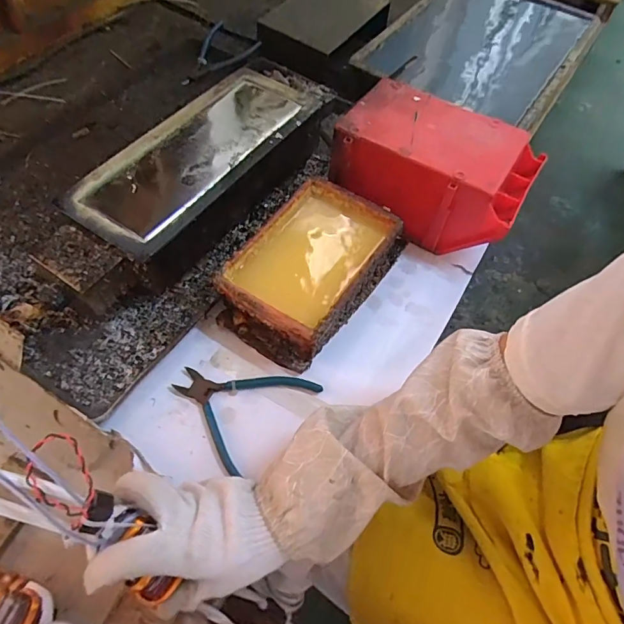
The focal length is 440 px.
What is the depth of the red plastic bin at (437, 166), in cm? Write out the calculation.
Edge pixels: (337, 122), (518, 213)
Physical span ≈ 26.5 cm
Span in the image = sqrt((518 - 337)^2 + (213 - 122)^2) = 203 px
Depth = focal length * physical span / span in the image = 440 * 26.5 / 203 = 57.4 cm
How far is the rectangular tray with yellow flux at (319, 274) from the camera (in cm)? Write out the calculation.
Edge pixels: (350, 191), (249, 346)
Physical span ≈ 21.4 cm
Span in the image = sqrt((350 - 249)^2 + (346 - 191)^2) = 185 px
Depth = focal length * physical span / span in the image = 440 * 21.4 / 185 = 50.9 cm
